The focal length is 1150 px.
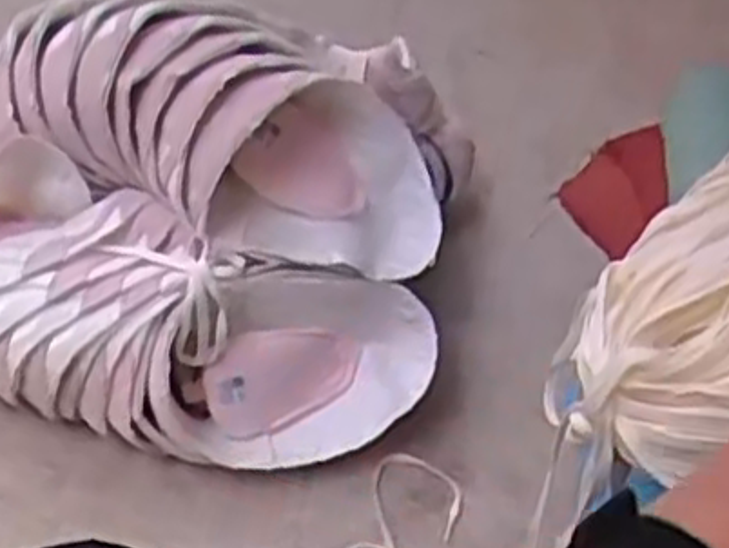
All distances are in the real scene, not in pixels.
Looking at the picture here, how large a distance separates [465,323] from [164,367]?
0.993 feet

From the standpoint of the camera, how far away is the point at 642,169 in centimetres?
80.4

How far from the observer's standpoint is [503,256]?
109.6 cm

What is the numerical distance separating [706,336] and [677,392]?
3.4 centimetres

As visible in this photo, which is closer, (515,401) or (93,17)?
(93,17)

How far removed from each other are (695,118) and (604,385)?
1.017 feet

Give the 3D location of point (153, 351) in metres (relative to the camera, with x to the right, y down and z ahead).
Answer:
(-0.156, 0.057, 0.846)

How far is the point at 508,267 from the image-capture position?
1.091 metres

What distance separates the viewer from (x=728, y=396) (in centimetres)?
57.7

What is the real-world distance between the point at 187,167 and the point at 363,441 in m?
0.257

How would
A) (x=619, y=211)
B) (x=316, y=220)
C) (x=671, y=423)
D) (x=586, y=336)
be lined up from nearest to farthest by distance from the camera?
(x=671, y=423)
(x=586, y=336)
(x=619, y=211)
(x=316, y=220)

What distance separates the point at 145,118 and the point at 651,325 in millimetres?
427

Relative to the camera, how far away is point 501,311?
1.069 m

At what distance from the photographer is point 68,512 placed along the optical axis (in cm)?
88.8

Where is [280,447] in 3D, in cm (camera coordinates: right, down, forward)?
(-6.6, 13.6, 90.1)

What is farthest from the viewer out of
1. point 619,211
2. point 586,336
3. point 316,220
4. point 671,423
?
point 316,220

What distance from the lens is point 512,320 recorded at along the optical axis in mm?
1065

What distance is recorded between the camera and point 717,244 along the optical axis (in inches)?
24.78

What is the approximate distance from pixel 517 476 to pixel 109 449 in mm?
329

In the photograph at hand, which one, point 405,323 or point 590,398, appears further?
point 405,323

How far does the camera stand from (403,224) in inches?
38.26

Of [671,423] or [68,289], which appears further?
[68,289]

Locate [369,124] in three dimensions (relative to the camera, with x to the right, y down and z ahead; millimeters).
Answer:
(4, -123, 947)
